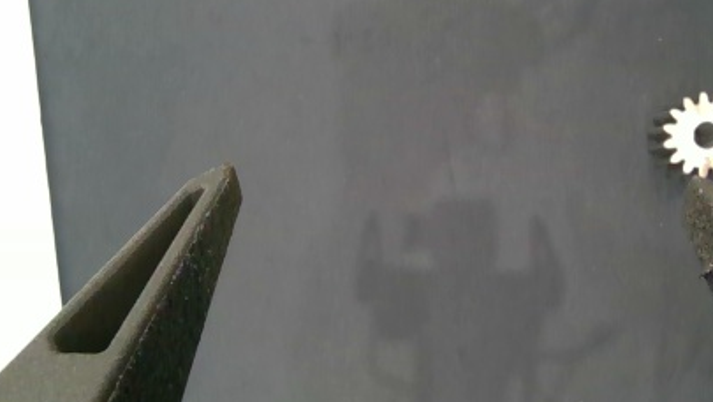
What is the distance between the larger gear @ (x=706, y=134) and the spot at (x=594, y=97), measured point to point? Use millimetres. 72 millimetres
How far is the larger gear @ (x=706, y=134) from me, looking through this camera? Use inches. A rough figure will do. 13 inches
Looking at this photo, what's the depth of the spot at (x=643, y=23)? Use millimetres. 350 millimetres
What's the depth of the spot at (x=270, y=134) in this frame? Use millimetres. 396 millimetres
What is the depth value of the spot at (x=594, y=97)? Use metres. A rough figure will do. 0.36 metres
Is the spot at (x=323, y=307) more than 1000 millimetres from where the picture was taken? nope
